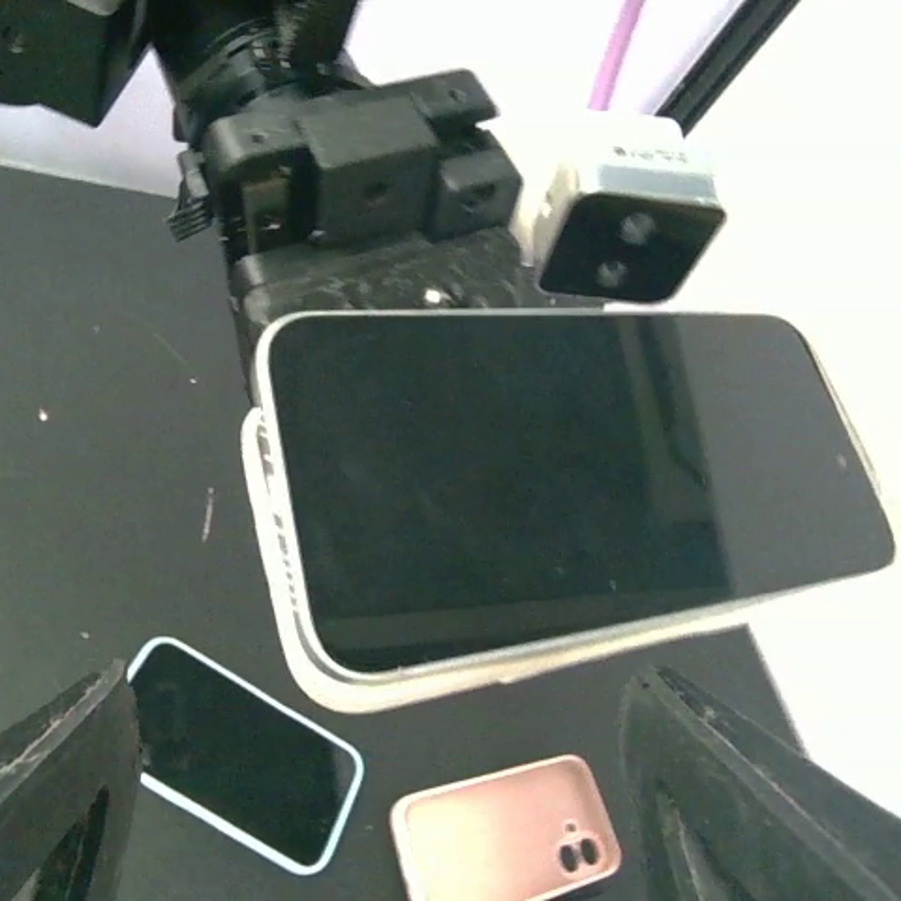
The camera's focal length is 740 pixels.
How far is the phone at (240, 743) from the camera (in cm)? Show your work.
Physical size ~ 7.5 cm
Endpoints: (197, 817), (268, 697)
Size in pixels = sqrt((268 - 197)**2 + (817 - 697)**2) = 139 px
Distance = focal length * physical size / size in pixels = 740 * 7.5 / 139 = 39.9 cm
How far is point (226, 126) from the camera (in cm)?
15.1
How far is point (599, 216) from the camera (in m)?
0.190
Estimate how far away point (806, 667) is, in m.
0.610
